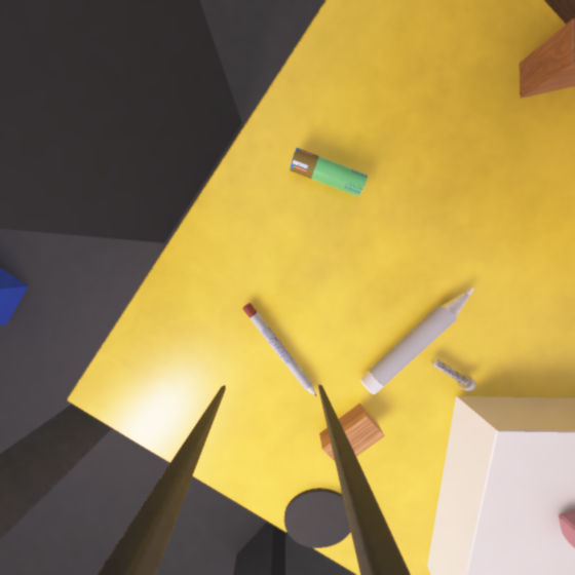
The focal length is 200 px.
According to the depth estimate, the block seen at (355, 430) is 209 millimeters from the camera.
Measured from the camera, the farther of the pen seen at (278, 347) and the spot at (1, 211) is the spot at (1, 211).
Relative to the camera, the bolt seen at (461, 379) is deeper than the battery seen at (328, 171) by 38 millimeters.
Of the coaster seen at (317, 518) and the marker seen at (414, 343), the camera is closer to the marker.
